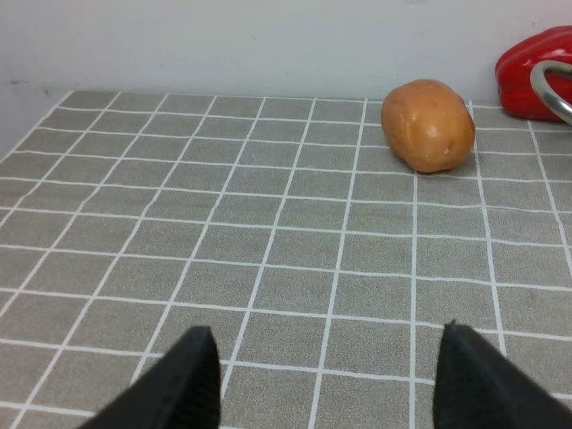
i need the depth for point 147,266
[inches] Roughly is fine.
15 in.
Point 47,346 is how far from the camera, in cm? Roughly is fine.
33 cm.
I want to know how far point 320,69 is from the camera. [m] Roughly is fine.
0.57 m.
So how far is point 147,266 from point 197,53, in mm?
268 mm.
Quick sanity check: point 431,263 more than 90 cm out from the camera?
No.
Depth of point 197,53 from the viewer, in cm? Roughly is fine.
58 cm.
